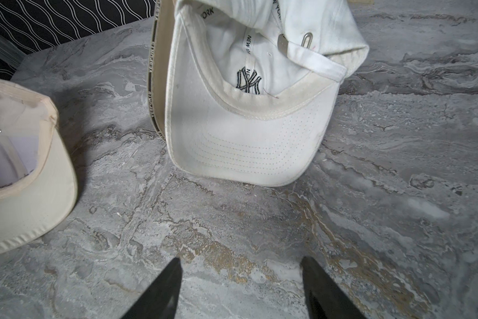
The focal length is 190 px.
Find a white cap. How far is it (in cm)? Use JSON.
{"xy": [261, 60], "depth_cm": 23.9}
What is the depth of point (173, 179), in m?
0.281
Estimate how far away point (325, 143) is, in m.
0.246
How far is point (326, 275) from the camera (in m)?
0.079
